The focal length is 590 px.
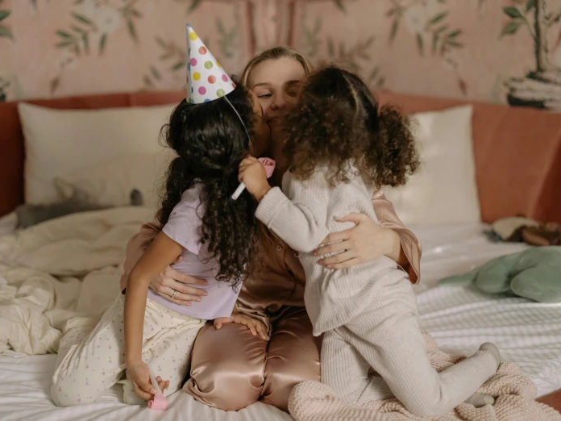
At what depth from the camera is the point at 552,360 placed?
1240 mm

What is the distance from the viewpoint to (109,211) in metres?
1.88

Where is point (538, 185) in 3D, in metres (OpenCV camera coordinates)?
(0.88, -0.08, 1.99)

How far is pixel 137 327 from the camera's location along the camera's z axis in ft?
3.60

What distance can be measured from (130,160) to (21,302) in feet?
2.53

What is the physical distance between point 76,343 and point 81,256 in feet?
1.68

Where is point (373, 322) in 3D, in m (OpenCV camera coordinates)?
(0.16, 0.19, 1.01)

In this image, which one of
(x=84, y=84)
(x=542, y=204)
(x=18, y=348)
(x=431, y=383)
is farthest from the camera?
(x=84, y=84)

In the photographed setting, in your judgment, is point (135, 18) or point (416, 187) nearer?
point (416, 187)

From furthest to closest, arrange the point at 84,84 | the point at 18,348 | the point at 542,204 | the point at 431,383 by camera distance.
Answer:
the point at 84,84 > the point at 542,204 > the point at 18,348 > the point at 431,383

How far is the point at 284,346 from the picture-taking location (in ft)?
3.89

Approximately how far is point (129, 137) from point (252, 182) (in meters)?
1.28

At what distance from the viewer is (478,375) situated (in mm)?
1092

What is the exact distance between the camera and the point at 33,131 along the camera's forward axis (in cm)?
205

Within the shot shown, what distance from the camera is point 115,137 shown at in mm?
2153

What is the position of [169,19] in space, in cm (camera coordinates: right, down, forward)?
(-48, -83, 254)

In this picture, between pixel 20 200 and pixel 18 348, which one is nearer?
pixel 18 348

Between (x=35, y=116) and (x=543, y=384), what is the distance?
1789mm

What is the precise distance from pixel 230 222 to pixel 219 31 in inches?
71.7

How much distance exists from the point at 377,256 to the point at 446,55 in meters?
1.57

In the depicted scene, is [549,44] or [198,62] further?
[549,44]

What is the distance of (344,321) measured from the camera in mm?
1026

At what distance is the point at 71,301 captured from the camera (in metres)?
1.52
